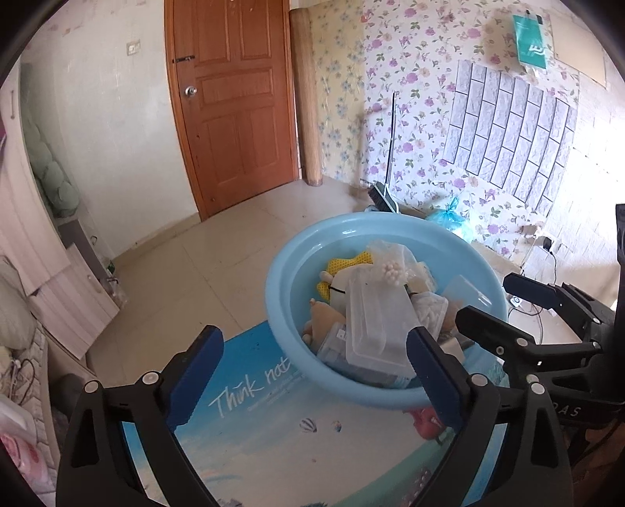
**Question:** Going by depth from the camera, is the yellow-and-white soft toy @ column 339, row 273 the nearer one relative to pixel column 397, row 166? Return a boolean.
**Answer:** true

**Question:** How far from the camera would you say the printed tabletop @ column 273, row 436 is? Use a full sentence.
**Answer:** In this image, the depth of the printed tabletop @ column 273, row 436 is roughly 19.2 centimeters.

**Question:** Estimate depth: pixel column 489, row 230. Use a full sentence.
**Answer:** Looking through the camera, pixel column 489, row 230 is about 105.3 centimeters away.

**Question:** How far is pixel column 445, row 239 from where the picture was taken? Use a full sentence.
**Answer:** In camera coordinates, pixel column 445, row 239 has a depth of 28.4 centimeters.

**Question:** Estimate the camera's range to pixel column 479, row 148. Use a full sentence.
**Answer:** The camera sees pixel column 479, row 148 at a depth of 88.6 centimeters.

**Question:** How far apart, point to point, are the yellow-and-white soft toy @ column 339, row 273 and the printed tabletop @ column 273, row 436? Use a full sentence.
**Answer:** In the real scene, the yellow-and-white soft toy @ column 339, row 273 and the printed tabletop @ column 273, row 436 are separated by 20.3 centimeters, point to point.

